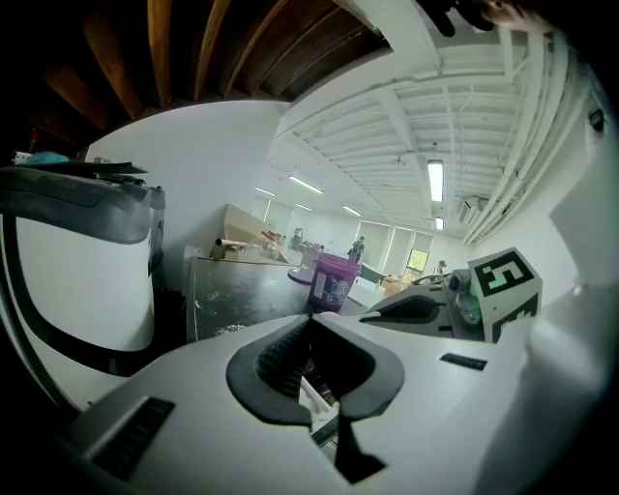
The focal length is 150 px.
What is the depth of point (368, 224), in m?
4.842
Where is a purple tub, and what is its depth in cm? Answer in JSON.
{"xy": [334, 280], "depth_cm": 45.3}
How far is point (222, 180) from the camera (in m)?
1.251
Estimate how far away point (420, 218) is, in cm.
380.2
